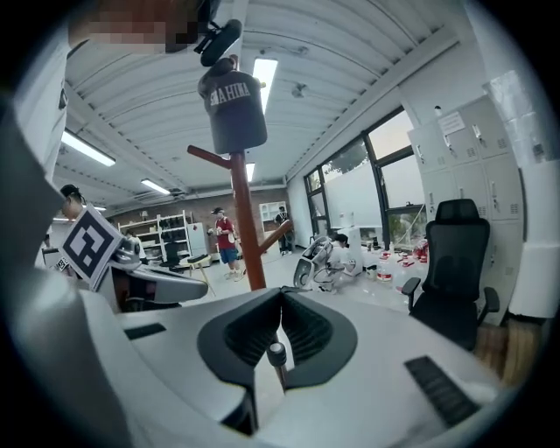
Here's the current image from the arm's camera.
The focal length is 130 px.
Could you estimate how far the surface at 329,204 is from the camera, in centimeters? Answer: 356.2
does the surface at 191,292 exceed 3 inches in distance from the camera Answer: Yes.
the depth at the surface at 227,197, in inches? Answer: 187.8
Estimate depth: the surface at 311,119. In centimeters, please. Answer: 206.6
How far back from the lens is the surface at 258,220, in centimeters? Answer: 503.4
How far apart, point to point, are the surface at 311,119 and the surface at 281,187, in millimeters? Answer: 3392
